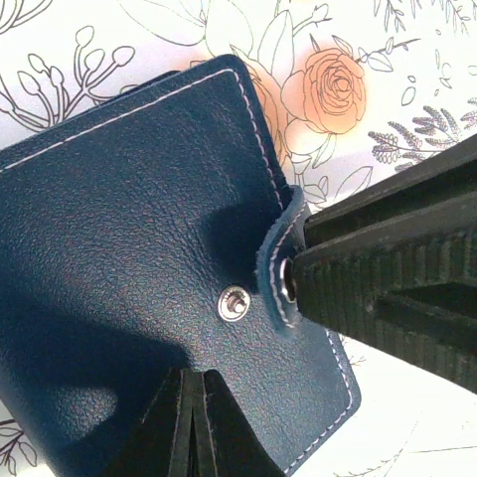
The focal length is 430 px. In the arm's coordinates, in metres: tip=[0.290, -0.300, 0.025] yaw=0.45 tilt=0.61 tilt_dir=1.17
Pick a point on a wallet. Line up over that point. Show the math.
Wallet: at (97, 247)
Going straight down, the gripper lands at: (160, 367)
Error right in the image ≈ -0.021 m
Error up in the image ≈ 0.033 m
Image right, in the arm's axes = (cos(yaw), sin(yaw)) = (cos(0.45), sin(0.45)) = (0.900, 0.435)
Image up, in the arm's axes = (-sin(yaw), cos(yaw)) = (-0.435, 0.900)
Move = error right × image right + error up × image up = -0.021 × (0.900, 0.435) + 0.033 × (-0.435, 0.900) = (-0.033, 0.021) m
Target = tip + move = (0.290, -0.300) + (-0.033, 0.021) = (0.257, -0.279) m
Length of the move = √((-0.033)² + 0.021²) = 0.039 m
Lined up before moving (within 0.02 m)? 0.039 ≥ 0.02, so no
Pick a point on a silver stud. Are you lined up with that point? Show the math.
Silver stud: at (235, 298)
Going straight down, the gripper lands at: (160, 367)
Error right in the image ≈ 0.012 m
Error up in the image ≈ 0.020 m
Image right, in the arm's axes = (cos(yaw), sin(yaw)) = (cos(0.45), sin(0.45)) = (0.900, 0.435)
Image up, in the arm's axes = (-sin(yaw), cos(yaw)) = (-0.435, 0.900)
Move = error right × image right + error up × image up = 0.012 × (0.900, 0.435) + 0.020 × (-0.435, 0.900) = (0.002, 0.023) m
Target = tip + move = (0.290, -0.300) + (0.002, 0.023) = (0.292, -0.277) m
Length of the move = √(0.002² + 0.023²) = 0.023 m
Lined up (within 0.02 m)? 0.023 ≥ 0.02, so no
